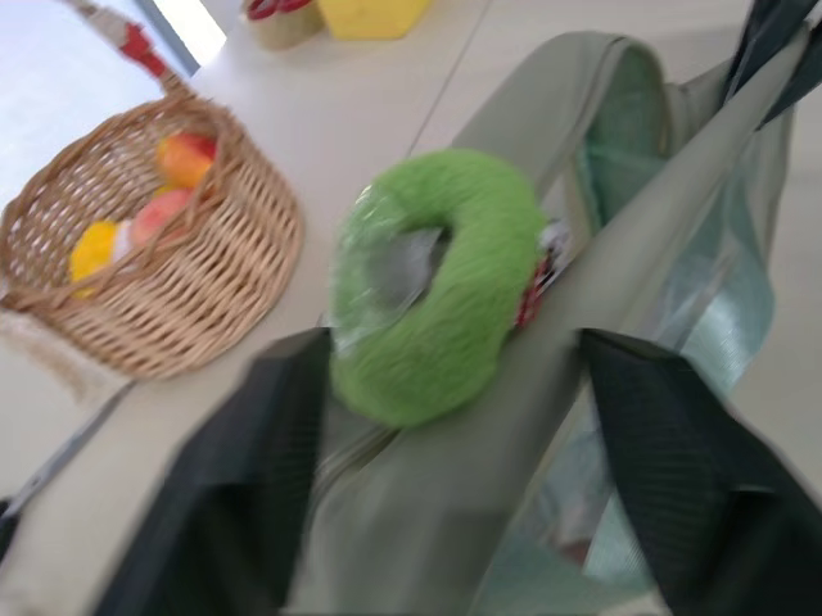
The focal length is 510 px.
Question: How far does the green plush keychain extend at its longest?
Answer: Roughly 6.0 cm.

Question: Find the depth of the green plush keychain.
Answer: Roughly 9.8 cm.

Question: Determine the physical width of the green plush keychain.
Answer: Roughly 4.0 cm.

